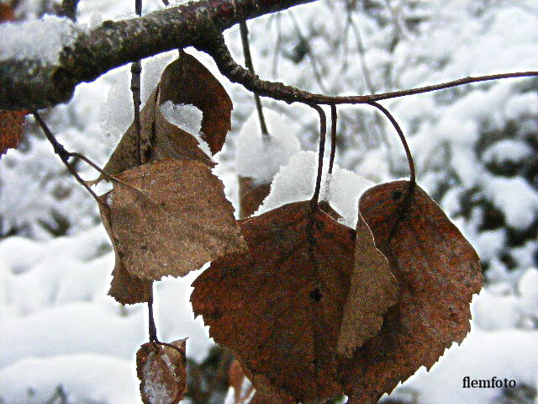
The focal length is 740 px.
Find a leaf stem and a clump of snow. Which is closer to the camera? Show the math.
Leaf stem: at (319, 153), depth ≈ 17.4 cm
Clump of snow: at (305, 185), depth ≈ 20.8 cm
Compare the depths: 17.4 < 20.8
Closer: leaf stem
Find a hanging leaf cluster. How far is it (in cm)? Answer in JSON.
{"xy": [168, 188], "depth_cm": 15.9}
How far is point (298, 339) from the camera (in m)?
0.180
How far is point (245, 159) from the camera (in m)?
0.263
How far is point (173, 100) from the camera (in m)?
0.197
